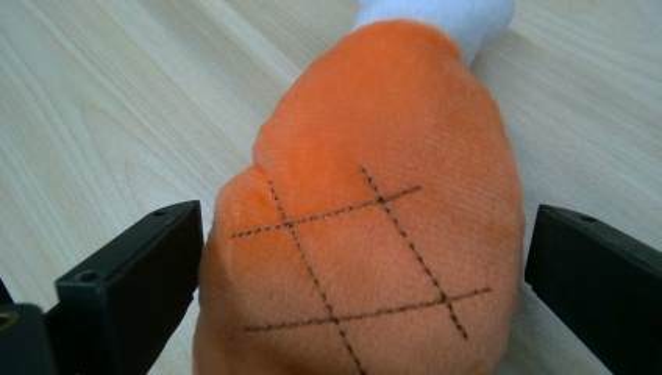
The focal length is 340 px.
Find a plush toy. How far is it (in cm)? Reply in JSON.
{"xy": [359, 269], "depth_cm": 6.7}
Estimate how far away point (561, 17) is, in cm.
12.3
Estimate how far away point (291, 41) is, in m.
0.14
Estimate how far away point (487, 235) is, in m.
0.07
